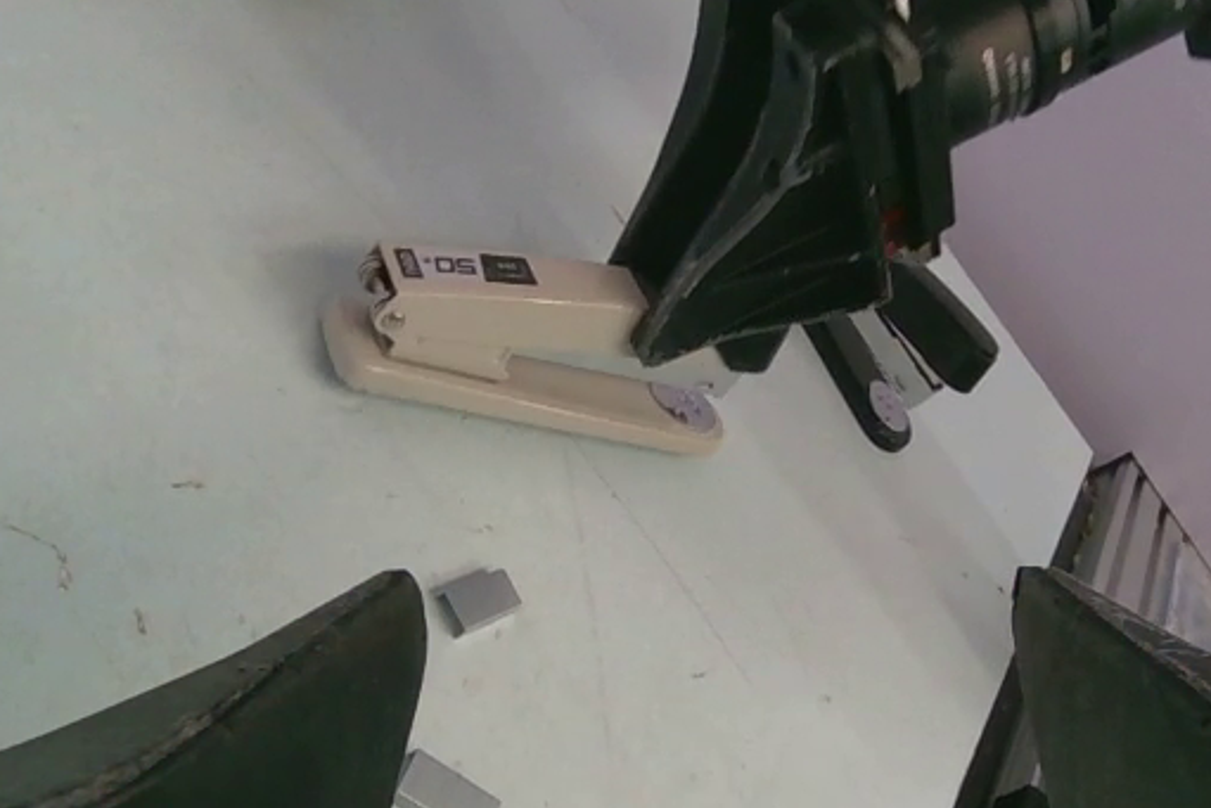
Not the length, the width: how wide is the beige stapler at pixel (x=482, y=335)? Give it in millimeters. 51 mm
